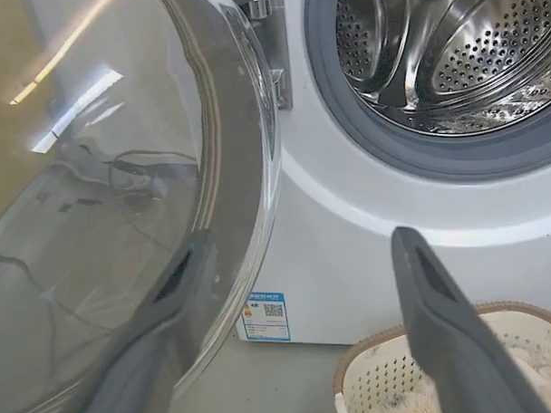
* **the spot at (460, 62)-the spot at (371, 124) closer to camera:** the spot at (371, 124)
* **measured distance the spot at (382, 27) to the spot at (460, 62):** 0.148 m
* **the spot at (288, 384) z-depth:** 0.659 m
* **the spot at (546, 358) → the spot at (288, 384) length:** 0.354 m
* **depth at the spot at (468, 46):** 0.717 m
* **depth at the spot at (382, 27):** 0.752 m
* **viewer distance to the spot at (546, 358):** 0.504 m
